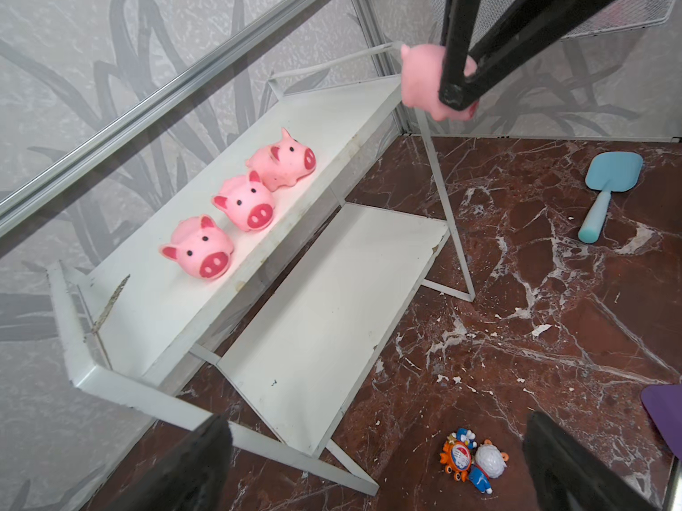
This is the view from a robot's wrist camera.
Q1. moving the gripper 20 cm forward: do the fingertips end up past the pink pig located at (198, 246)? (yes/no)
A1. yes

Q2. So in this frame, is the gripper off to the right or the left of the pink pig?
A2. right

